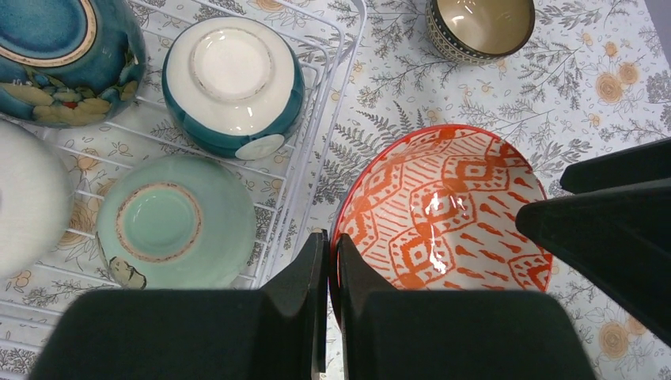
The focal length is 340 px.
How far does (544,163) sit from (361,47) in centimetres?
24.9

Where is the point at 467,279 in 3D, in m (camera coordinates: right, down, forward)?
(0.074, 0.048, 0.192)

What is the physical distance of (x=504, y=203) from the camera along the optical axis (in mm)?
173

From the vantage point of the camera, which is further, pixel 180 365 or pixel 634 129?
pixel 634 129

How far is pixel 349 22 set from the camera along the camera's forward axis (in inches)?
14.37

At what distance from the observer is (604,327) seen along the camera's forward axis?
1.234 ft

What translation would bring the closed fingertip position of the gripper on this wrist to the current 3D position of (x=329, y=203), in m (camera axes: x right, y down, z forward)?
(-0.005, -0.010, 0.183)

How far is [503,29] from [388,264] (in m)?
0.31

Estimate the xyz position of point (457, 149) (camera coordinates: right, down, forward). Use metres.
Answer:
(0.057, -0.021, 0.162)

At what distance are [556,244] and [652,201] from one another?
3.6cm

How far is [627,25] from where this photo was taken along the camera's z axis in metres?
0.45

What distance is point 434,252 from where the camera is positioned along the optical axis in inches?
7.79

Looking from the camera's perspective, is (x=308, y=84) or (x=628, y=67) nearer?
(x=308, y=84)

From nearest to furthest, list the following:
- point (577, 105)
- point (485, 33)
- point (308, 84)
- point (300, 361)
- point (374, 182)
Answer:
point (300, 361)
point (374, 182)
point (308, 84)
point (485, 33)
point (577, 105)

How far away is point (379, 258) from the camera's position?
0.624 feet

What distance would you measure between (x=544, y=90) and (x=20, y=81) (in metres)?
0.49

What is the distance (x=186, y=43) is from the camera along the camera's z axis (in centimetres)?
24.1

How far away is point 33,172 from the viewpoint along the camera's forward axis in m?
0.21

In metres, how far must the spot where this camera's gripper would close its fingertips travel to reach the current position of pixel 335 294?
0.04

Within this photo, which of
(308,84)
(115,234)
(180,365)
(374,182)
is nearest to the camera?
(180,365)

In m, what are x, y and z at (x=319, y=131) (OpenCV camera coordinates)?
(-0.018, -0.063, 0.341)

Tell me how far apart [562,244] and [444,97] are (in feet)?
0.91

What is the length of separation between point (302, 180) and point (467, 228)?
0.18 m

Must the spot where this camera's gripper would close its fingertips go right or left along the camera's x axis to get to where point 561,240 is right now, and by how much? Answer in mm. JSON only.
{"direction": "right", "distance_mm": 90}

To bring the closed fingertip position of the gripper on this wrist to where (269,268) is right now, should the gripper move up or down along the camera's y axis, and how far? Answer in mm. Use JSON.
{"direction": "down", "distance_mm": 50}

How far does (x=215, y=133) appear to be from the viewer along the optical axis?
247 millimetres

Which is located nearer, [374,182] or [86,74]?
[374,182]
